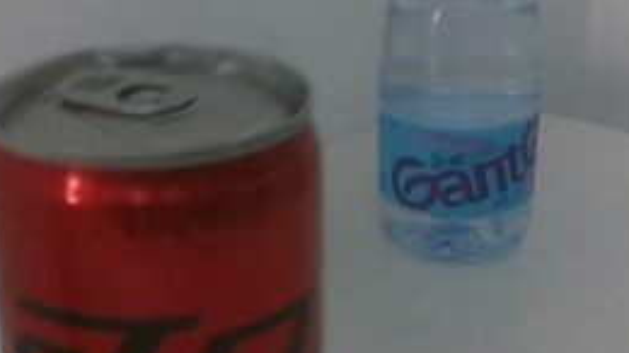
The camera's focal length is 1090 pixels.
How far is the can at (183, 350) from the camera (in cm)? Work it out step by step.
Real size ≈ 5.6 cm
Edges: (3, 350), (318, 350)
Size in the image = 318 - 3 = 315 px
Depth = focal length · real size / size in the image = 1090 · 5.6 / 315 = 19.4 cm
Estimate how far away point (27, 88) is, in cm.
22.5
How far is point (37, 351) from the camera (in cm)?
18.2
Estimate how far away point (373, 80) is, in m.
0.605
